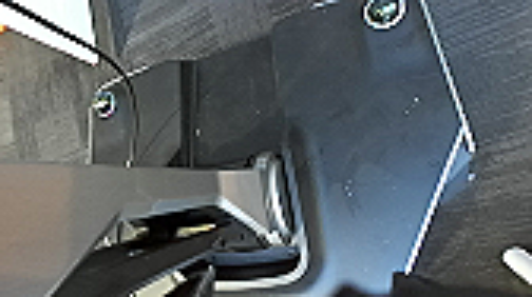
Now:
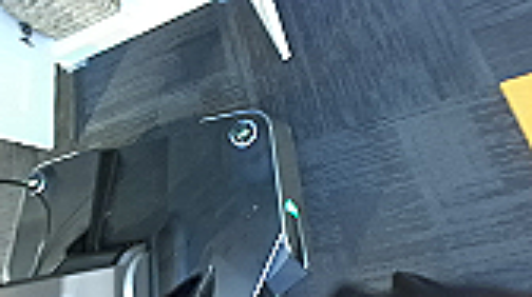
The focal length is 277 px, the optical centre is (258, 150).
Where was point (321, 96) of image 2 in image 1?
out of view
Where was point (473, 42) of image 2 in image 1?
out of view
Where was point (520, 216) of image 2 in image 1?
out of view
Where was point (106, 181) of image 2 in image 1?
[190, 95]
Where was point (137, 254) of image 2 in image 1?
[272, 159]
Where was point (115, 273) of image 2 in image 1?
[259, 176]
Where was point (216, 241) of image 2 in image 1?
[363, 146]
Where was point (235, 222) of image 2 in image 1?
[388, 121]
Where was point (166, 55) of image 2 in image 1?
out of view
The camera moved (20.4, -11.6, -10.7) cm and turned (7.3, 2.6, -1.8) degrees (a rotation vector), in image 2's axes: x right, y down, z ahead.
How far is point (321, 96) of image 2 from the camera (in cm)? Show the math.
Same point in image 1: out of view, so can't triangulate
Depth: about 81.4 cm
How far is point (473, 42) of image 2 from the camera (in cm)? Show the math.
Same point in image 1: out of view, so can't triangulate
Depth: about 73.5 cm
